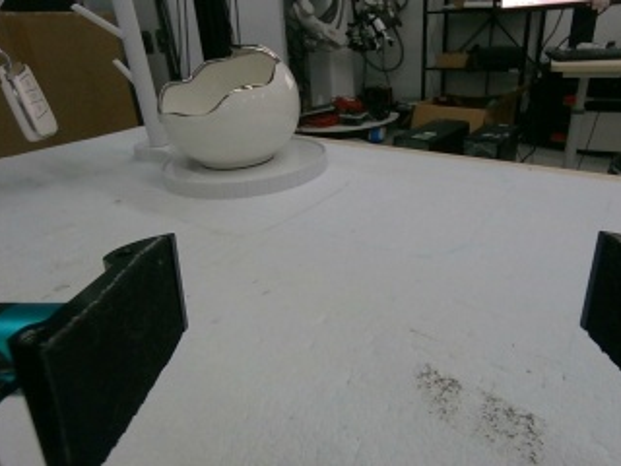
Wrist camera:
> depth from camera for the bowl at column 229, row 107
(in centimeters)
The depth is 35 cm.
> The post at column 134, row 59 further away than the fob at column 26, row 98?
Yep
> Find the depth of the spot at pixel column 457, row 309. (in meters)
0.20 m.
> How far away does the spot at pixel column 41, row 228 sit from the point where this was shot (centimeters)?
It's 35 cm away.
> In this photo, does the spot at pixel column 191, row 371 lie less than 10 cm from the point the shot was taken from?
Nope
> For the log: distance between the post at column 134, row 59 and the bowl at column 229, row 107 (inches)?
I get 8 in.
